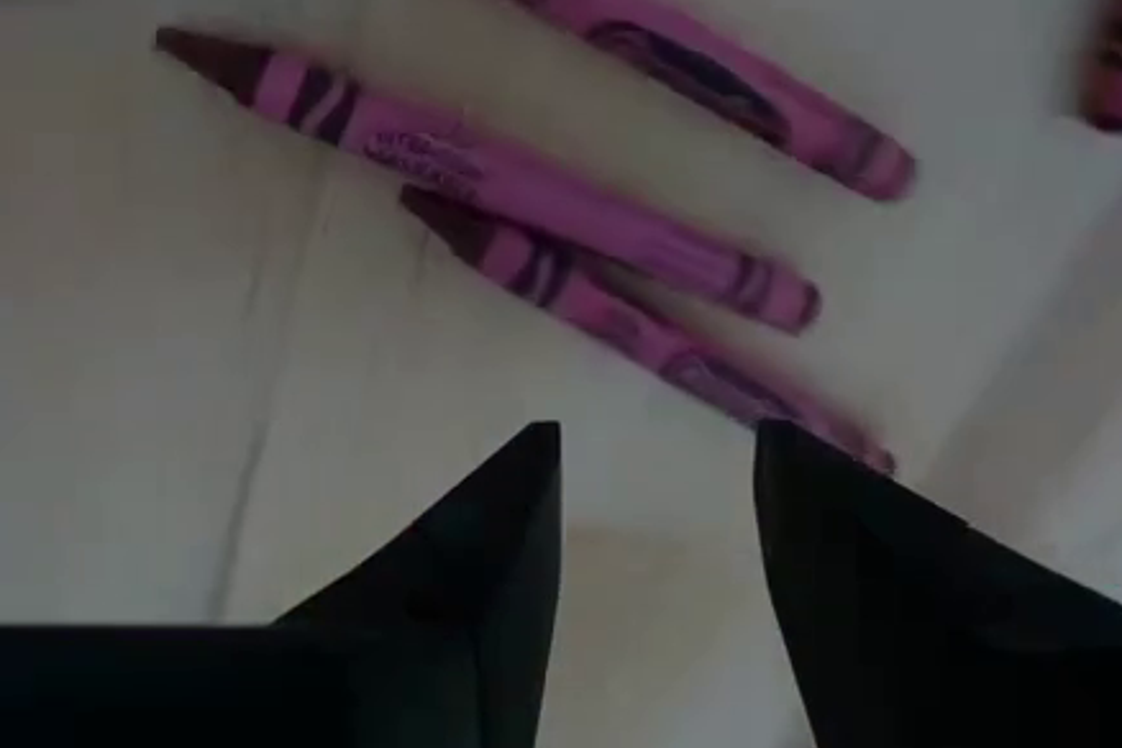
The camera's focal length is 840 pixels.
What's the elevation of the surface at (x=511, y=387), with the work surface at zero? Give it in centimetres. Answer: 0.0 centimeters
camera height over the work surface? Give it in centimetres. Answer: 10.2 centimeters
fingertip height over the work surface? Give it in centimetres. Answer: 1.7 centimeters
